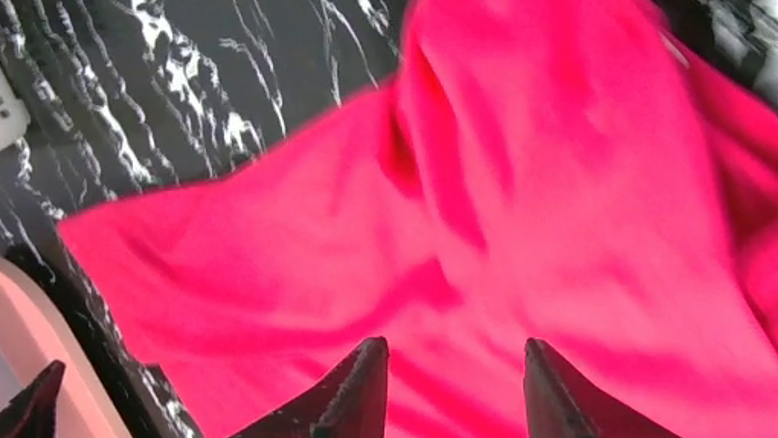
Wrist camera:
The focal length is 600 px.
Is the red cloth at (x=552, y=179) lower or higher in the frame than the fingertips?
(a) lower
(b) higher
b
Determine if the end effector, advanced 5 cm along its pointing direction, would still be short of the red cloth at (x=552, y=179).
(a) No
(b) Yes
b
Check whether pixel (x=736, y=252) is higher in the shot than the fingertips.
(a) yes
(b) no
a
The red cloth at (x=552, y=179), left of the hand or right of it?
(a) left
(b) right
b
